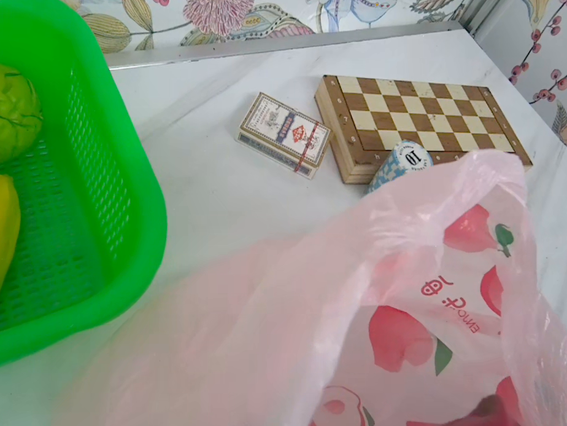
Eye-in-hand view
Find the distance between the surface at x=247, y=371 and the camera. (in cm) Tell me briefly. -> 10 centimetres from the camera.
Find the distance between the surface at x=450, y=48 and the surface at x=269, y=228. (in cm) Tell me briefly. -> It comes to 44 centimetres.
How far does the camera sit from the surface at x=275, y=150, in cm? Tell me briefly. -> Approximately 42 centimetres.
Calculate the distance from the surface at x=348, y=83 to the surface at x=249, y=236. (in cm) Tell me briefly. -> Just about 22 centimetres.
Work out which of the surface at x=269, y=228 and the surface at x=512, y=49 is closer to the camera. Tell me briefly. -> Pretty sure it's the surface at x=269, y=228.
